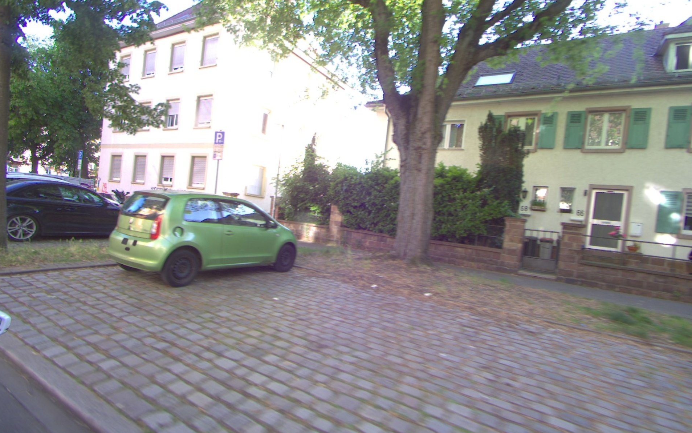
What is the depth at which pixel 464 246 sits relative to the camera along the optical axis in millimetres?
11300

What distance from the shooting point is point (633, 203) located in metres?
12.4

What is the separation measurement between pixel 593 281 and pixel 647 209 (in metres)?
4.88

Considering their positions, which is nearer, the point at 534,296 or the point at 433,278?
the point at 534,296

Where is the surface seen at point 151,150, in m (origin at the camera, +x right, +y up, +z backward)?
(-11.20, 3.66, -20.77)

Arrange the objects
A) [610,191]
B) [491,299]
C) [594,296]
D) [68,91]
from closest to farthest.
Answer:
[491,299]
[594,296]
[610,191]
[68,91]

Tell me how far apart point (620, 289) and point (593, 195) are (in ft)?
16.8

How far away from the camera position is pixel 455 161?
15.7m

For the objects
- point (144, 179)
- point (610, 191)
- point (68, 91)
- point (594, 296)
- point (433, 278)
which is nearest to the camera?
point (433, 278)

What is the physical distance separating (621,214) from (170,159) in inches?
833

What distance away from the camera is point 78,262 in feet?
21.2

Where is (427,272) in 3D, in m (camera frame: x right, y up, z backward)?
(1.79, -1.20, -7.86)

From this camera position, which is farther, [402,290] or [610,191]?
[610,191]

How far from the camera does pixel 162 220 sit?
5.38 metres

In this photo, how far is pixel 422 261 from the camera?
8310mm

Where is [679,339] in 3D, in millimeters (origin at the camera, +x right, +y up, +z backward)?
(4821, -1701, -5123)

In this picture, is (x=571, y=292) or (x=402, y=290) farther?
(x=571, y=292)

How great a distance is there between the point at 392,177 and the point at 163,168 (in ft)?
46.1

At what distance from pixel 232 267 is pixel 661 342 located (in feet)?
22.1

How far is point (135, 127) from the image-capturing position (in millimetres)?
7841

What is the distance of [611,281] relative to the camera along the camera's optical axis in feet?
30.7

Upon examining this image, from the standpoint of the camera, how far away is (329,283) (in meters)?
7.04

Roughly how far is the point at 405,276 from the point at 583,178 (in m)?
9.70
